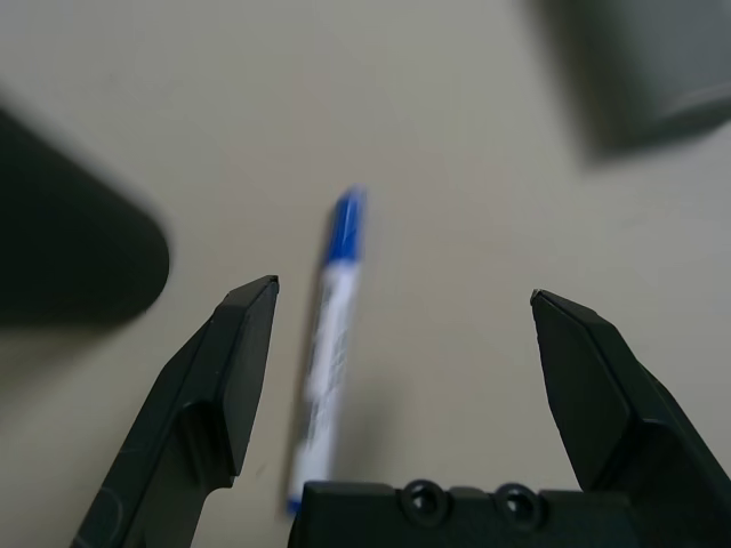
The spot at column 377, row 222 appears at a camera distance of 0.196 m.
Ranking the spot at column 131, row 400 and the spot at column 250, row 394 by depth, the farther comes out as the spot at column 131, row 400.
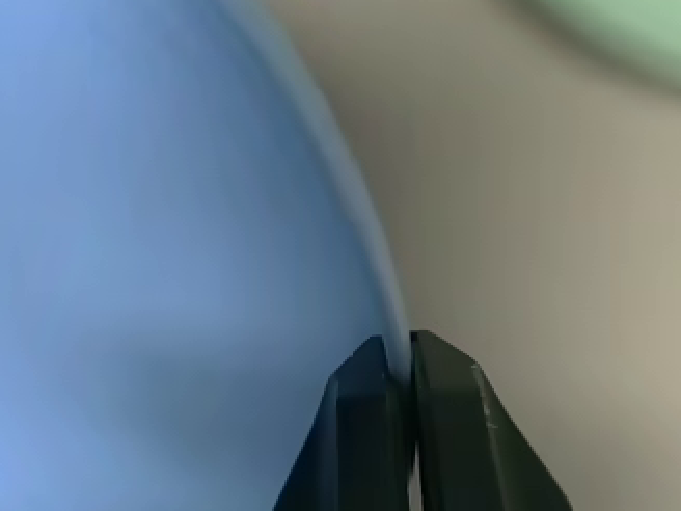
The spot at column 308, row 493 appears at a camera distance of 0.095 m.
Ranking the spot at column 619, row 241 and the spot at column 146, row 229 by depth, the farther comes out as the spot at column 619, row 241.
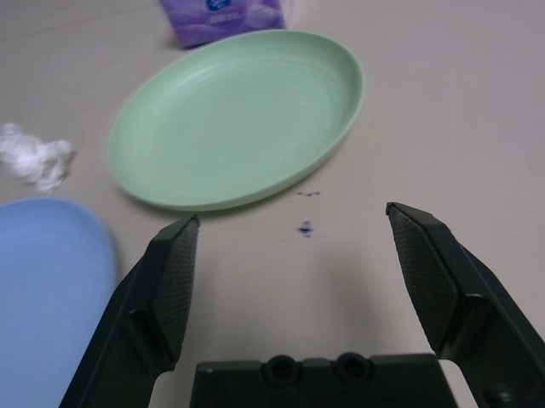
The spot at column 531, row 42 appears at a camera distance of 0.244 m.
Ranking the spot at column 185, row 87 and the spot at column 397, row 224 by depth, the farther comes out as the spot at column 185, row 87.
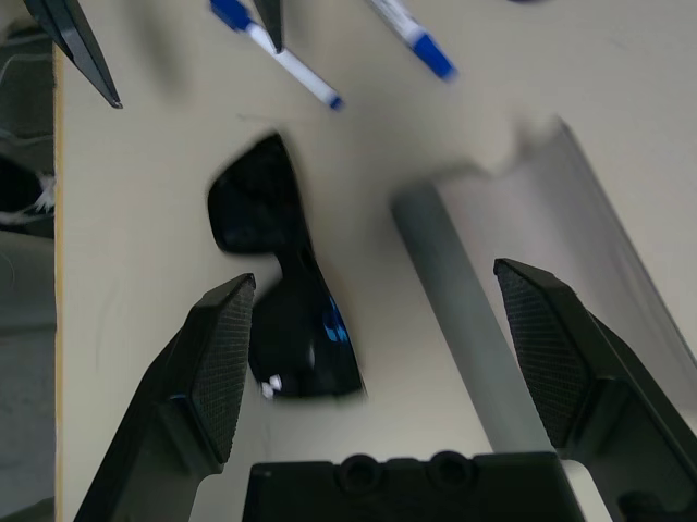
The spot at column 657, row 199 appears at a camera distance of 0.257 m.
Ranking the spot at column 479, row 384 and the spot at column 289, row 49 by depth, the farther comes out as the spot at column 289, row 49.
